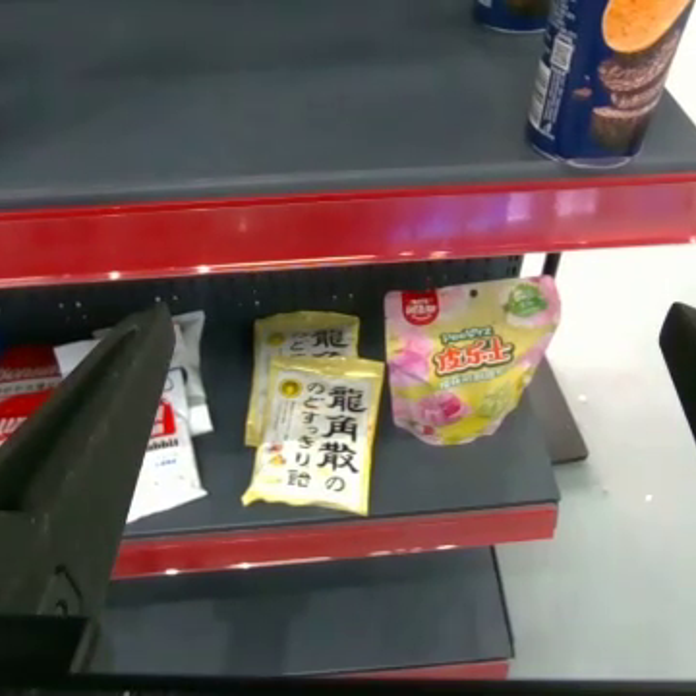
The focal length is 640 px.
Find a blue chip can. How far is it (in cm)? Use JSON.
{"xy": [613, 37], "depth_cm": 28.5}
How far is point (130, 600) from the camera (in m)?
1.017
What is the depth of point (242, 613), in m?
1.008
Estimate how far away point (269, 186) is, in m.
0.329
